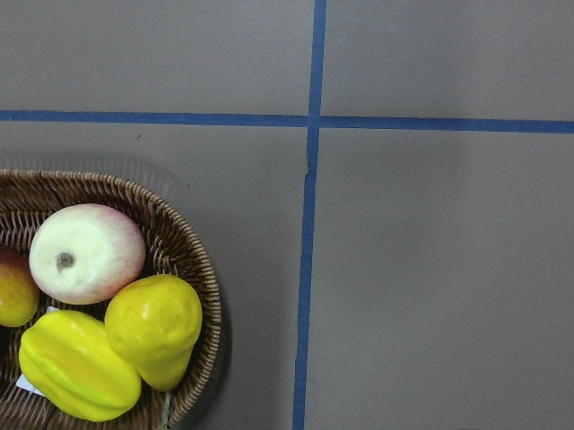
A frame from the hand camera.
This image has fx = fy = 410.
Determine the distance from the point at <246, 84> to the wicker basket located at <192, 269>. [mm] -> 167 mm.
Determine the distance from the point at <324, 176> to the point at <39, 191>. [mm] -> 244 mm.
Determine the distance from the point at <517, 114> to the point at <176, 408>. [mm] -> 363 mm.
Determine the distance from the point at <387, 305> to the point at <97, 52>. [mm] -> 346 mm.
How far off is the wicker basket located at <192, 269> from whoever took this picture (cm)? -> 34.2 cm.
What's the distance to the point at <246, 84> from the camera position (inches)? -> 14.4 in.
